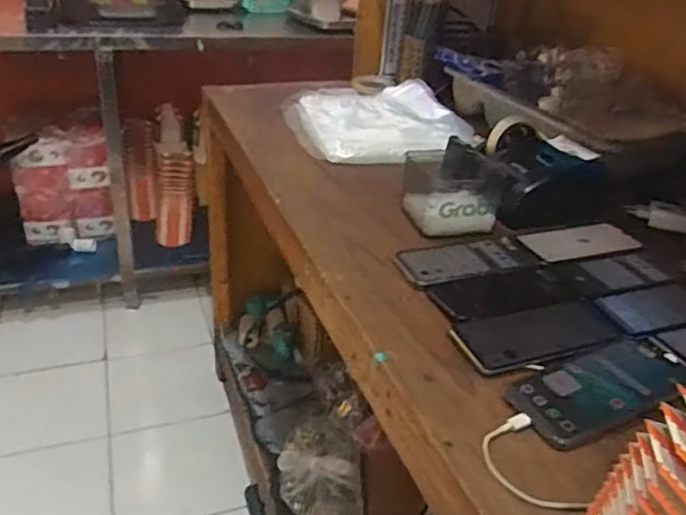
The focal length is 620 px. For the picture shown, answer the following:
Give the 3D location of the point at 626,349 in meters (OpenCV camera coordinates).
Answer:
(0.281, 0.091, 0.610)

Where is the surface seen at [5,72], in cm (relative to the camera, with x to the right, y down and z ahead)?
(-105.2, -57.7, 191.9)

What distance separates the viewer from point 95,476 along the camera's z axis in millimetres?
1427

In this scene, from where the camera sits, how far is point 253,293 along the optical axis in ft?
5.275

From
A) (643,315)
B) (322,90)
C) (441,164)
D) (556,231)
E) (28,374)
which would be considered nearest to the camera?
(643,315)

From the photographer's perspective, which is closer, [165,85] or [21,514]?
[21,514]

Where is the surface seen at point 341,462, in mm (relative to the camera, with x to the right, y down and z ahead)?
(-2, 384, 1153)

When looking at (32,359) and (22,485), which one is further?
(32,359)

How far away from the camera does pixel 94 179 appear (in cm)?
192.4

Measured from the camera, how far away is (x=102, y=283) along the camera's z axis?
6.216 ft

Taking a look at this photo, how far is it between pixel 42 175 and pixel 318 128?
3.765 feet

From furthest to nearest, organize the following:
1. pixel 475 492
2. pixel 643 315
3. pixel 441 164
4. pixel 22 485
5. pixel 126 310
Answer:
pixel 126 310 > pixel 22 485 > pixel 441 164 > pixel 643 315 > pixel 475 492

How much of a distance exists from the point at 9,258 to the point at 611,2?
1.806 meters

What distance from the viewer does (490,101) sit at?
4.001ft

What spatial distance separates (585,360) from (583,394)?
0.181 ft

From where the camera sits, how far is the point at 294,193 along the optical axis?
91.1 cm

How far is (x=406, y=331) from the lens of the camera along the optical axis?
64.4 centimetres

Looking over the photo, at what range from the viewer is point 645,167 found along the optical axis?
37.07 inches

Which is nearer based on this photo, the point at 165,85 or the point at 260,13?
the point at 260,13

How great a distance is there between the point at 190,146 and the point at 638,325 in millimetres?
1855

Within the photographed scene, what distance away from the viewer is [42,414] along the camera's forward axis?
1.566 meters

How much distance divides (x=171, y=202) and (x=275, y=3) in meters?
0.706

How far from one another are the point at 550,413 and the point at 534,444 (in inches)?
1.32
